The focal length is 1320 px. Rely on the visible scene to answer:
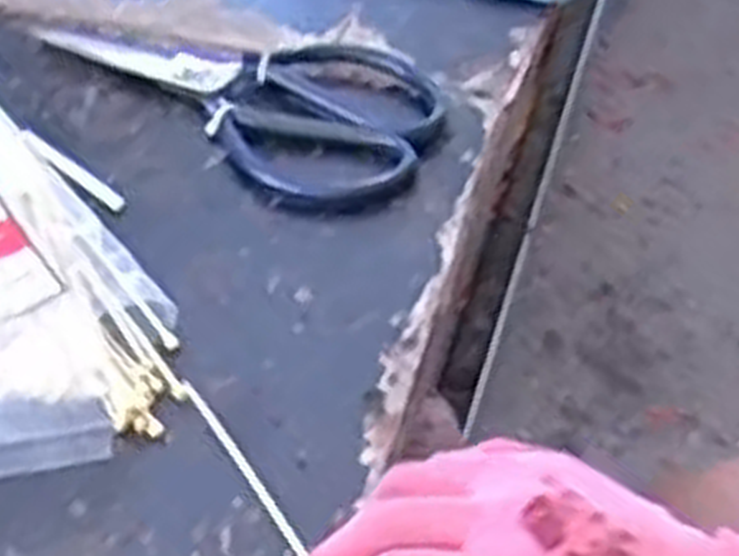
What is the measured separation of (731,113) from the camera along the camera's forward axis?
1.427m

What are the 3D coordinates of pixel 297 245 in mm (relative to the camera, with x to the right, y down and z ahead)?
(-30, -13, 547)

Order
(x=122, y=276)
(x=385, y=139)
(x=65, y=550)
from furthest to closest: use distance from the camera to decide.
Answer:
1. (x=385, y=139)
2. (x=122, y=276)
3. (x=65, y=550)

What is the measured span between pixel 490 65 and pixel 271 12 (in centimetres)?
11.2

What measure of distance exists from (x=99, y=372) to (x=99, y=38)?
0.683 feet

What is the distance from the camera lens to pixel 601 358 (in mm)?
1218

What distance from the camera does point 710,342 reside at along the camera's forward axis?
1.234 meters

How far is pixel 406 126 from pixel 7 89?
0.185 meters

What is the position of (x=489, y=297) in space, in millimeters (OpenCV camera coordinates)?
(94, 17, 1062)

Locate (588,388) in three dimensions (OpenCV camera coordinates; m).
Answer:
(0.195, 0.100, 1.197)

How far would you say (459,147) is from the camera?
589mm

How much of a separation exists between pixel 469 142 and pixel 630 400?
0.654 metres

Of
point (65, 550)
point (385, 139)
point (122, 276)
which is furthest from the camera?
point (385, 139)

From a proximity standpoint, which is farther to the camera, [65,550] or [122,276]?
[122,276]

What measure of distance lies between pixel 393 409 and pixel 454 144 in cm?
15.0

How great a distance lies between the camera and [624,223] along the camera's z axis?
4.397ft

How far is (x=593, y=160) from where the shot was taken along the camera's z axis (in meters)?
1.373

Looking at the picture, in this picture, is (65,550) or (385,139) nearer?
(65,550)

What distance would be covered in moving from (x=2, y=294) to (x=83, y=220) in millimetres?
62

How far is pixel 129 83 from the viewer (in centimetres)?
61.0

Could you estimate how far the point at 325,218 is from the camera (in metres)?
0.558

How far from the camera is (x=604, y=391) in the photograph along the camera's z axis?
1.196m
